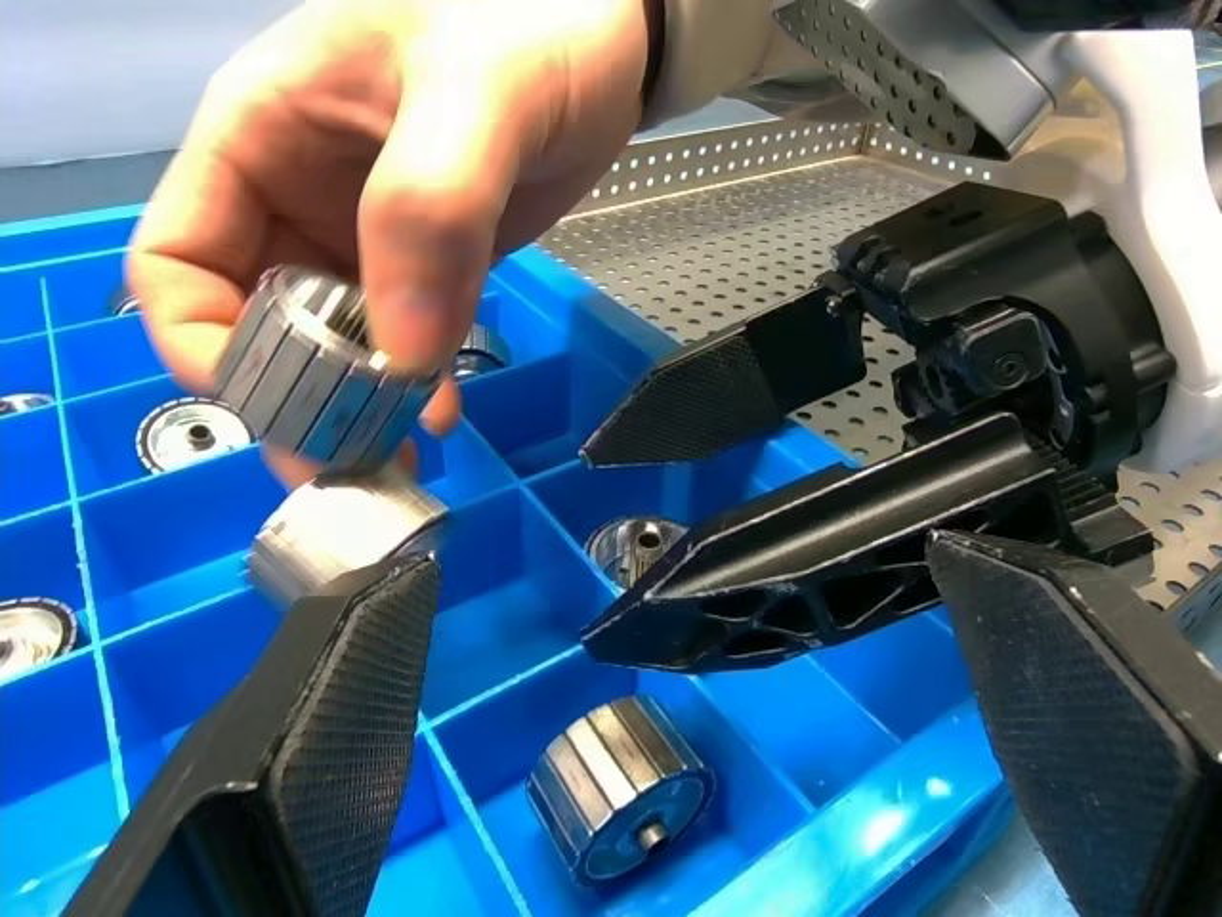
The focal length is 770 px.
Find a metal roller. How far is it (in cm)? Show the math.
Location: (319, 396)
Edges: (238, 327), (417, 417)
Span in pixels = sqrt((417 - 238)^2 + (417 - 327)^2) = 200 px
Real span: about 3.3 cm
Depth = focal length * real span / span in pixels = 770 * 3.3 / 200 = 12.7 cm
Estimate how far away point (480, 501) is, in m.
0.203
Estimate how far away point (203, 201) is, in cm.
14.5
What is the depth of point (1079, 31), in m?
0.120
